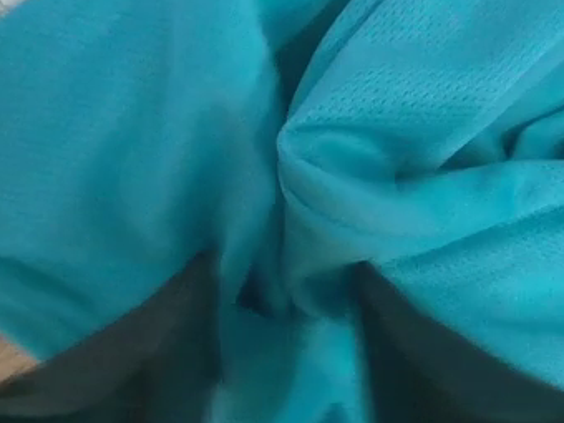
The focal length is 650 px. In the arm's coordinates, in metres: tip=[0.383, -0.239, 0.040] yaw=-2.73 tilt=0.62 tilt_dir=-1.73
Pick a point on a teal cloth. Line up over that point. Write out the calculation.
Teal cloth: pixel (307, 80)
Spot straight below the gripper: (282, 268)
Gap right in the picture ~ 0.003 m
Gap up in the picture ~ 0.044 m
Picture right, in the arm's axes = (cos(yaw), sin(yaw)) = (cos(-2.73), sin(-2.73)) = (-0.916, -0.400)
Picture up, in the arm's axes = (-sin(yaw), cos(yaw)) = (0.400, -0.916)
Move = gap right * picture right + gap up * picture up = 0.003 * (-0.916, -0.400) + 0.044 * (0.400, -0.916) = (0.015, -0.042) m
New position = tip + move = (0.383, -0.239) + (0.015, -0.042) = (0.398, -0.281) m
Length of the move = sqrt(0.015**2 + (-0.042)**2) = 0.045 m
Lined up before the move (within 0.02 m)? 0.045 >= 0.02, so no
